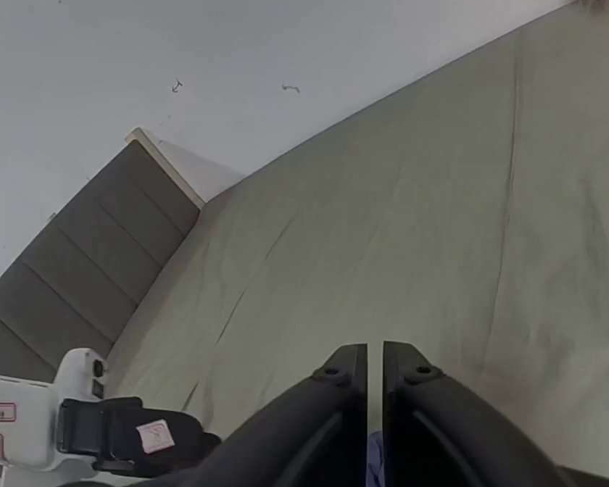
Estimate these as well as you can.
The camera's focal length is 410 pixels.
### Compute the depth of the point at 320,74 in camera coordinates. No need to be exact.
About 1.12 m from the camera.

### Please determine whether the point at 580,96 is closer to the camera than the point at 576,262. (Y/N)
N.

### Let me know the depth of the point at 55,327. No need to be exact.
Its depth is about 0.99 m.

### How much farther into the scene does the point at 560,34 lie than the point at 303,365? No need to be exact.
The point at 560,34 sits 0.16 m further back.

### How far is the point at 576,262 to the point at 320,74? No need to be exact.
roughly 0.96 m

